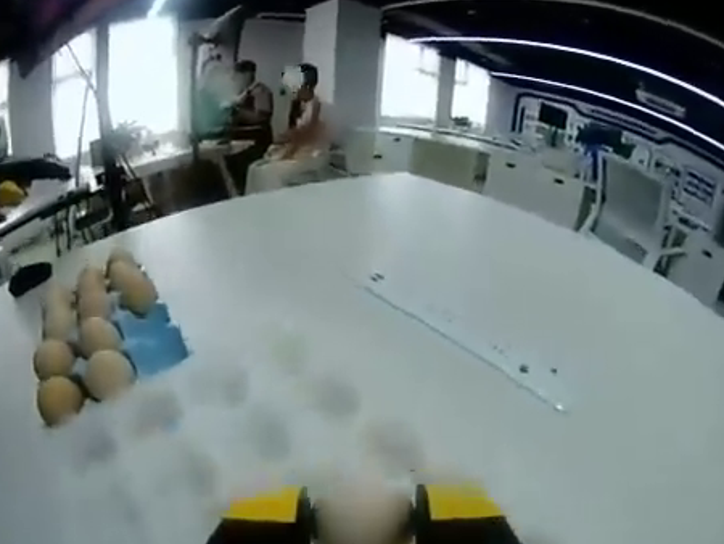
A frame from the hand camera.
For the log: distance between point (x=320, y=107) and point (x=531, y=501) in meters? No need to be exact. approximately 2.4 m
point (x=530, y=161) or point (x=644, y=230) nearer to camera point (x=644, y=230)
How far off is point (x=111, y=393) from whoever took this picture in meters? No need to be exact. approximately 0.2 m
